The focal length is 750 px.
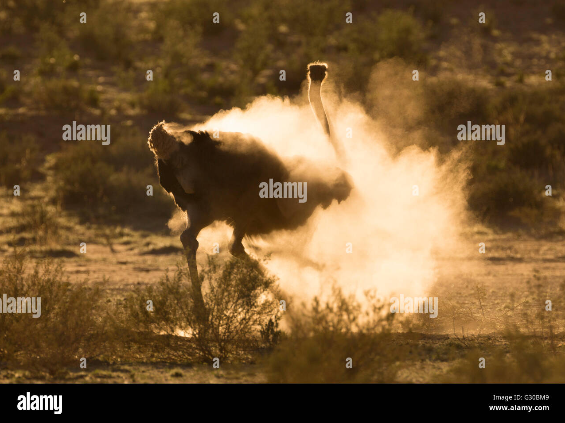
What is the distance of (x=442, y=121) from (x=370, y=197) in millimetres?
12875

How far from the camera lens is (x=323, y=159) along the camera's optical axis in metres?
7.68

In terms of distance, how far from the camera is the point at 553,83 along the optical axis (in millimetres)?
24680

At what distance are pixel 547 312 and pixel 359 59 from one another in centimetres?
1736

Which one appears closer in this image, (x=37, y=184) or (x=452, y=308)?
(x=452, y=308)

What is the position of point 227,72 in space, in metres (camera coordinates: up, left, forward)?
(4.82, 1.90, 26.00)

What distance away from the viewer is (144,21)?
32880mm

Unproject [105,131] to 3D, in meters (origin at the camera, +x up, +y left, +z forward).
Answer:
(2.18, 4.83, 20.49)

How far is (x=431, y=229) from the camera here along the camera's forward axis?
969cm

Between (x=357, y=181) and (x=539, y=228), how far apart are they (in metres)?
8.09

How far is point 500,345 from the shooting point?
705 centimetres

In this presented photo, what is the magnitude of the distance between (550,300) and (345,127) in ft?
11.1

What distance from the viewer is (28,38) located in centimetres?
2932

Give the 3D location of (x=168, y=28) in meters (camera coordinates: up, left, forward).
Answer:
(6.91, 4.30, 28.25)

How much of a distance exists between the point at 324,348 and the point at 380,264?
349 cm

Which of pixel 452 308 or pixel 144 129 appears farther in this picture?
pixel 144 129

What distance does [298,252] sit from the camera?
25.0 feet

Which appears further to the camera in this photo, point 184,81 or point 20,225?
point 184,81

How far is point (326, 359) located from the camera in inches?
213

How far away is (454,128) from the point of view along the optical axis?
2071 centimetres

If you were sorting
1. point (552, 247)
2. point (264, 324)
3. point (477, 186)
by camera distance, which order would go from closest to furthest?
point (264, 324) → point (552, 247) → point (477, 186)

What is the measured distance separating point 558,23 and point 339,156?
2746 centimetres

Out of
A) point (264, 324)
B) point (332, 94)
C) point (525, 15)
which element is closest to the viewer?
point (264, 324)
